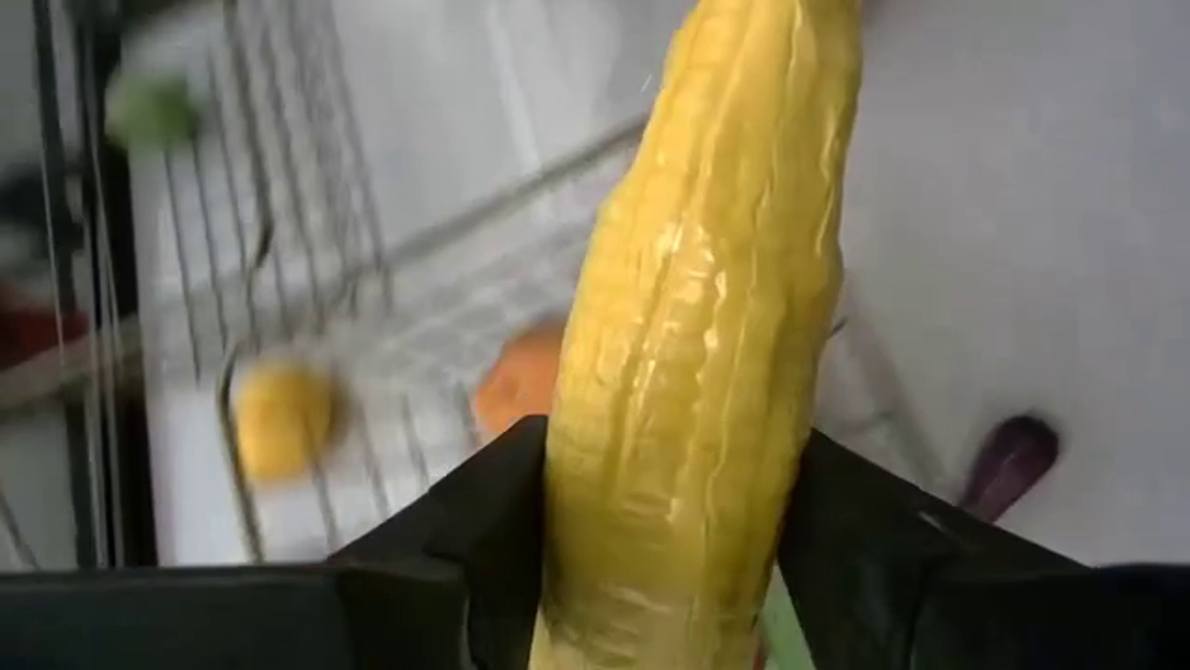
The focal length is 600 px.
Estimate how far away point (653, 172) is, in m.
0.076
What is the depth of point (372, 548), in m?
0.061
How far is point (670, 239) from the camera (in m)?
0.073
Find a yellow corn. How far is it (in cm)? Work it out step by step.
Location: (716, 319)
Endpoints: (571, 309), (819, 361)
Size in pixels = √((819 - 571)² + (361 - 309)²) = 253 px
Actual size ≈ 3.3 cm
Depth = focal length × actual size / size in pixels = 600 × 3.3 / 253 = 7.8 cm
